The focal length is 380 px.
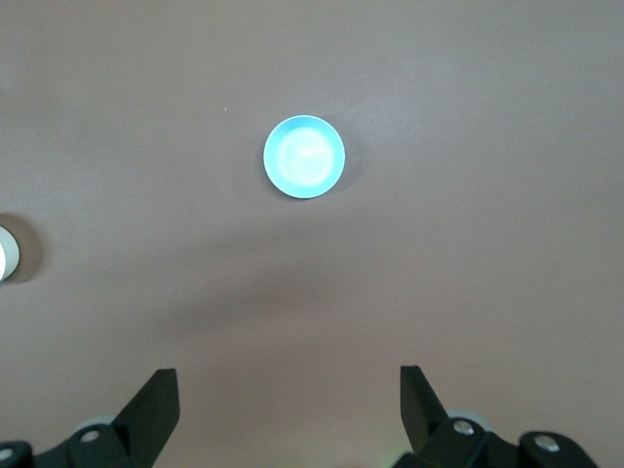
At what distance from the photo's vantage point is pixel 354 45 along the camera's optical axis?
574 mm

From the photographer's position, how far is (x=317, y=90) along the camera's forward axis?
0.586 m

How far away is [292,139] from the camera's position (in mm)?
588

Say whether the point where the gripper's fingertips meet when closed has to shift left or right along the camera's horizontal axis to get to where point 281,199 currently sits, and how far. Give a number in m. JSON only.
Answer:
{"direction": "left", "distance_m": 0.043}

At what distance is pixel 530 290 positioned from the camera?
628 mm

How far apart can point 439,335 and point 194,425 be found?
0.467m

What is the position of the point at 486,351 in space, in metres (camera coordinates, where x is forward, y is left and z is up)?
(0.647, -0.296, -0.200)

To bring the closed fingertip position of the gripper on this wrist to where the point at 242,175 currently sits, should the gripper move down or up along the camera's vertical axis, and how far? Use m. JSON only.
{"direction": "up", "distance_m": 0.156}

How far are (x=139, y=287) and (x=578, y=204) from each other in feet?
2.428

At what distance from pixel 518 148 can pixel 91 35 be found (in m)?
0.691

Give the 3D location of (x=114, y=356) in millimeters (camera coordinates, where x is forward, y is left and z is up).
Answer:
(665, 355, -215)

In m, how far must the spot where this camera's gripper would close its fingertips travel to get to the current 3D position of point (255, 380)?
0.546

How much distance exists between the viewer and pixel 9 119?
0.603 metres

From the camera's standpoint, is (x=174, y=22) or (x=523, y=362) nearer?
(x=174, y=22)

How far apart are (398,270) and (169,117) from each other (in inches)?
17.56

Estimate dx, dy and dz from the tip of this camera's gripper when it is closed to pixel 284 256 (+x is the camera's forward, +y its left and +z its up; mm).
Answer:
(466, 40, 24)

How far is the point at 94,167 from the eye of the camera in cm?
61.2

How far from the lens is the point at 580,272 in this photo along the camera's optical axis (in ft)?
2.039

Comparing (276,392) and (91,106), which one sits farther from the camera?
(276,392)

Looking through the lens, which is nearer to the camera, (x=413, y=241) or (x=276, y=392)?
(x=413, y=241)

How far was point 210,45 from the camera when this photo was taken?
57.8cm

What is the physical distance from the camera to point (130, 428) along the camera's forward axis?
11.4 cm

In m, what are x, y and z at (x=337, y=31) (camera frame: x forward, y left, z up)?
(0.571, -0.036, 0.310)

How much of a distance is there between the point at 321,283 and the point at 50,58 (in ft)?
1.832

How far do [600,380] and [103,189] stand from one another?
90.7 cm
